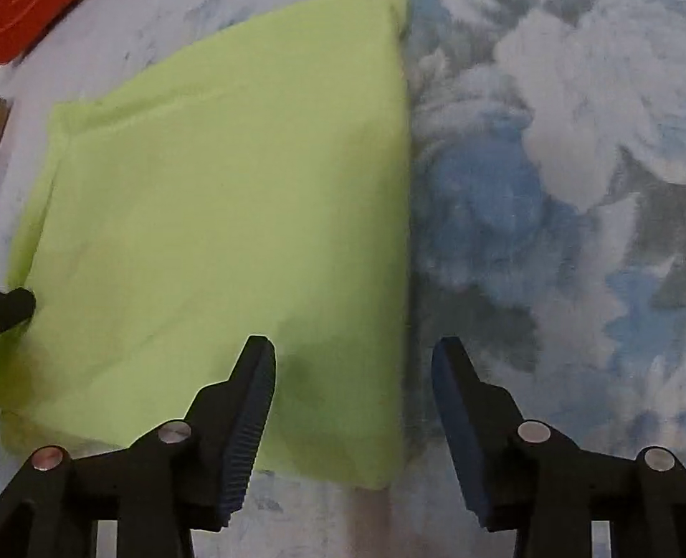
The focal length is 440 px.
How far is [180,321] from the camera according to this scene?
0.181m

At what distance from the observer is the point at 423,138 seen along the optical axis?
0.545 ft

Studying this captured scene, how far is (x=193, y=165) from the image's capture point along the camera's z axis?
201mm

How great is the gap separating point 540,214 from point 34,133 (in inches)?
17.01

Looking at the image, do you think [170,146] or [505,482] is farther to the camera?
[170,146]

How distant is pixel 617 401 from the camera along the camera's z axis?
115 mm

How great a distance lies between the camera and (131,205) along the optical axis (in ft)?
0.694

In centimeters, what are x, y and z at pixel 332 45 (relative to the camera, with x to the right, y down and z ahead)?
(-0.5, -10.9, 18.7)

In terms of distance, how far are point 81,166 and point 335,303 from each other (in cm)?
20.1

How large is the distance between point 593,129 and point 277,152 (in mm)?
129

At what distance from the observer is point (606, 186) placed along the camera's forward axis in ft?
0.433

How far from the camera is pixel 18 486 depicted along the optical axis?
5.9 cm

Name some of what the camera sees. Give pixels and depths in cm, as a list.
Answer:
- floral bedsheet (675, 148): 12.2 cm

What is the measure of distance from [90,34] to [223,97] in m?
0.290

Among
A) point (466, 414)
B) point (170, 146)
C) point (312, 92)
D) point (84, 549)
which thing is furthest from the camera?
point (170, 146)

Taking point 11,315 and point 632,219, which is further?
point 11,315

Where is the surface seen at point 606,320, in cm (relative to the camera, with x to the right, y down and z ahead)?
(8.4, 1.5, 12.3)

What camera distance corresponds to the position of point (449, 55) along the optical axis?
171 mm
